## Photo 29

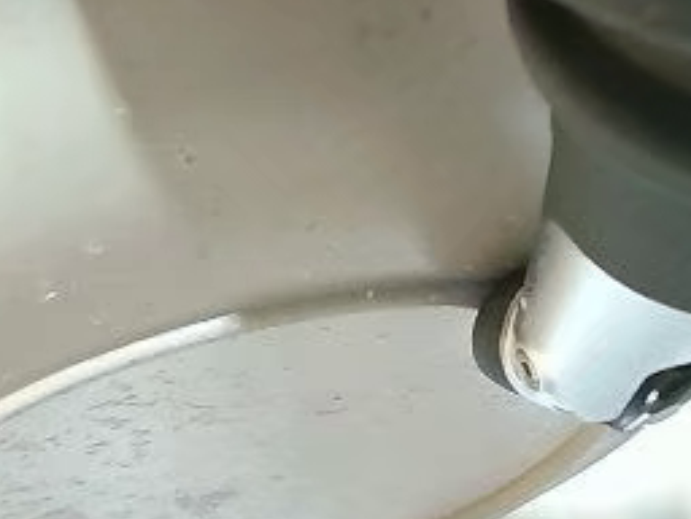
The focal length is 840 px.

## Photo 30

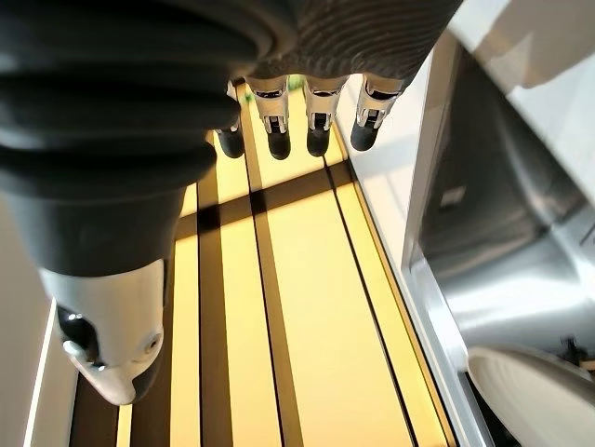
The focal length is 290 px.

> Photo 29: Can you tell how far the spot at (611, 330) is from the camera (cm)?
9.5
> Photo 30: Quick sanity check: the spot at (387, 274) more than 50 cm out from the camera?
yes
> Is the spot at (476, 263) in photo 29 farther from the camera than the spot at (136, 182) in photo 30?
yes
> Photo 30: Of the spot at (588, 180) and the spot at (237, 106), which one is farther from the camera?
spot at (588, 180)
